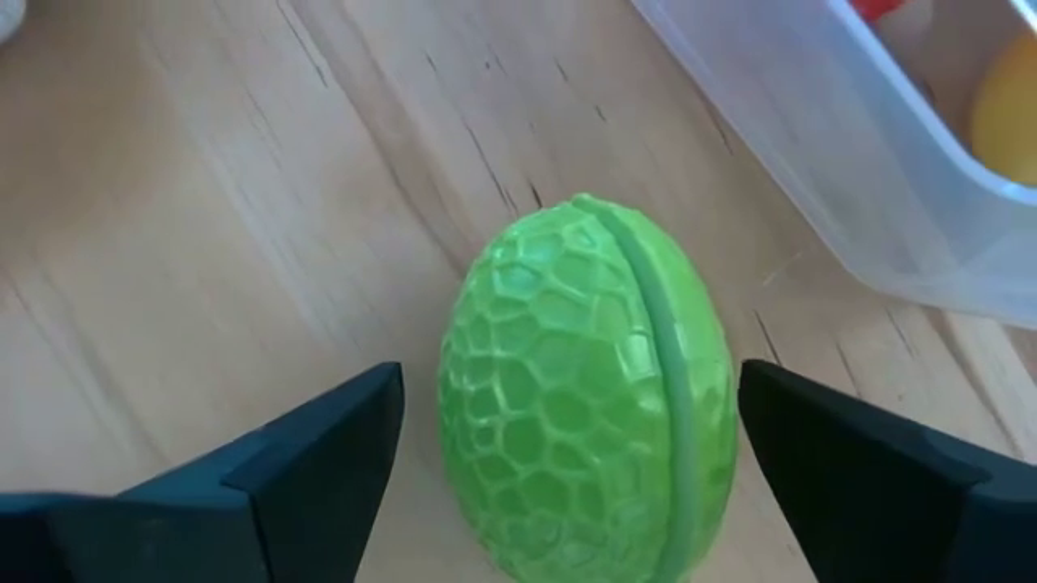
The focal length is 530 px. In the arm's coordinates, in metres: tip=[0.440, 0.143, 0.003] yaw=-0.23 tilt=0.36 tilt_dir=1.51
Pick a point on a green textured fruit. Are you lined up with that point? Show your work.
Green textured fruit: at (592, 389)
Going straight down, the gripper lands at: (575, 383)
Offset right in the image ≈ 0.001 m
Offset up in the image ≈ 0.005 m
Image right, in the arm's axes = (cos(yaw), sin(yaw)) = (cos(-0.23), sin(-0.23)) = (0.974, -0.228)
Image up, in the arm's axes = (-sin(yaw), cos(yaw)) = (0.228, 0.974)
Move = offset right · image right + offset up · image up = 0.001 · (0.974, -0.228) + 0.005 · (0.228, 0.974) = (0.002, 0.005) m
Goal = tip + move = (0.440, 0.143) + (0.002, 0.005) = (0.442, 0.148) m
Distance to move = √(0.002² + 0.005²) = 0.005 m
Lined up (within 0.02 m)? 0.005 < 0.02, so yes
